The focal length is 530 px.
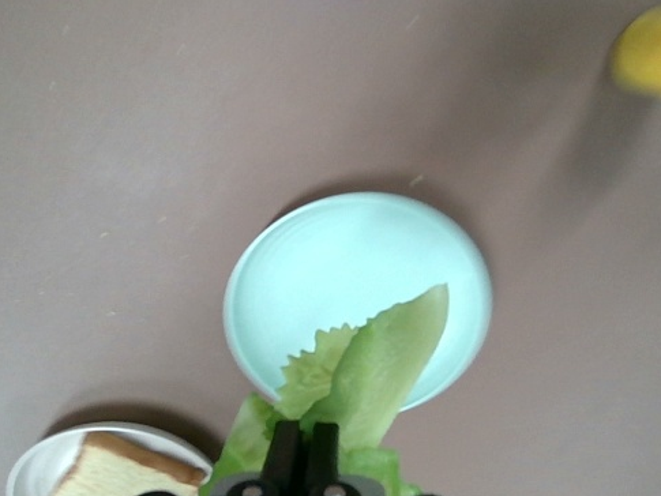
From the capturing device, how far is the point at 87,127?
36.6 cm

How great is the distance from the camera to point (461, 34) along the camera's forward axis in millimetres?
343

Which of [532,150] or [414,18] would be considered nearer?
[414,18]

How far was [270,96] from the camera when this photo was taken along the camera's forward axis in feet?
1.18

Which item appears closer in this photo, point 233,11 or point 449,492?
point 233,11

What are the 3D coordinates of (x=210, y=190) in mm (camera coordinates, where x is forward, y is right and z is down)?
(385, -87, -42)

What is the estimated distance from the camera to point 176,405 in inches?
18.31

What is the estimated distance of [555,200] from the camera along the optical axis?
0.39 meters

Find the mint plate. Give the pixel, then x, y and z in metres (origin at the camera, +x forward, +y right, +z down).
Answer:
(341, 255), at (0.399, 0.008, 0.006)

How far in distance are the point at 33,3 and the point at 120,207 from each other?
139 millimetres

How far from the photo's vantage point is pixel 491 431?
48.4 cm

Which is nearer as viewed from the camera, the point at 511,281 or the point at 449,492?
the point at 511,281

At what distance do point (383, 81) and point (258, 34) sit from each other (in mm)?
87

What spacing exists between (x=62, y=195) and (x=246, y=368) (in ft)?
0.61

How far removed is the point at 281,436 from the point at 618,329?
1.281ft

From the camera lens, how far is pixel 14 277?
412 millimetres

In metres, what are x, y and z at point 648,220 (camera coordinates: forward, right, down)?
(0.398, 0.245, -0.021)

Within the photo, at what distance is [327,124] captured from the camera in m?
0.37

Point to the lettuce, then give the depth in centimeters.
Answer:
[375, 357], 16.9 centimeters
